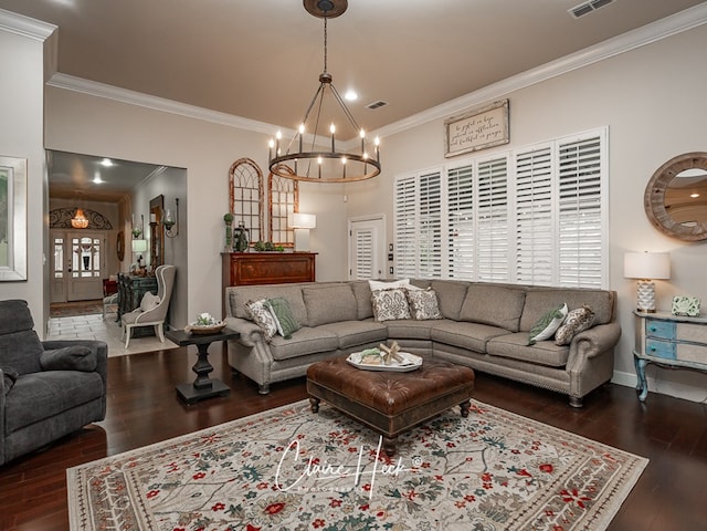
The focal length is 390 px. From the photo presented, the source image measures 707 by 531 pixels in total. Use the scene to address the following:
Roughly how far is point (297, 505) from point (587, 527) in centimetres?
145

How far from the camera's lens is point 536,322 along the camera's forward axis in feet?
13.6

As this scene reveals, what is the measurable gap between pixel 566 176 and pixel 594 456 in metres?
2.99

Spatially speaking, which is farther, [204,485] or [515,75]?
[515,75]

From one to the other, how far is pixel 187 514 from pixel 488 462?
178cm

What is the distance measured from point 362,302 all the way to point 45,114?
4.45 metres

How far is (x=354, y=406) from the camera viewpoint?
2.79m

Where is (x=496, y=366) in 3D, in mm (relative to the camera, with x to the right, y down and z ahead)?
(1456, 1029, 3980)

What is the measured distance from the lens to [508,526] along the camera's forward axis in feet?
6.29

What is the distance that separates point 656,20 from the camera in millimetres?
3588

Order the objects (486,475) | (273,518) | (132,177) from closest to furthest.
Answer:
(273,518), (486,475), (132,177)

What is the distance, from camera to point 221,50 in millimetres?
4074

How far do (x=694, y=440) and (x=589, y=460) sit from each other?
0.97m

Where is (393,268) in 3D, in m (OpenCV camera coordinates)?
(0.67, 0.05, 6.47)

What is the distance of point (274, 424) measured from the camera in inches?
121

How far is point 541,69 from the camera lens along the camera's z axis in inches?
177

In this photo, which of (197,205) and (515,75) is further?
(197,205)

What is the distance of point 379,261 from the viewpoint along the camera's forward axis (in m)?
6.76

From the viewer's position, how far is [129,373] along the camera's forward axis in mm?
4434

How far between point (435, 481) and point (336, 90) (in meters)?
4.46

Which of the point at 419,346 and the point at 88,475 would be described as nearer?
the point at 88,475

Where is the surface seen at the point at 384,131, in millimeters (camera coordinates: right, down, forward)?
(525, -2239, 6523)

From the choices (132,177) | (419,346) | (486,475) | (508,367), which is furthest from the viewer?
(132,177)
